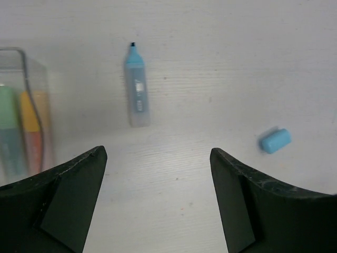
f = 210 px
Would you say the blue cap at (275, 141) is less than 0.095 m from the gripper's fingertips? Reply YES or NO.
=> NO
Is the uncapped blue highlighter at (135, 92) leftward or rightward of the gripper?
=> That's left.
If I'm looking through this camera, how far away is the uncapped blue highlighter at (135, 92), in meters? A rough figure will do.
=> 0.25 m, roughly.
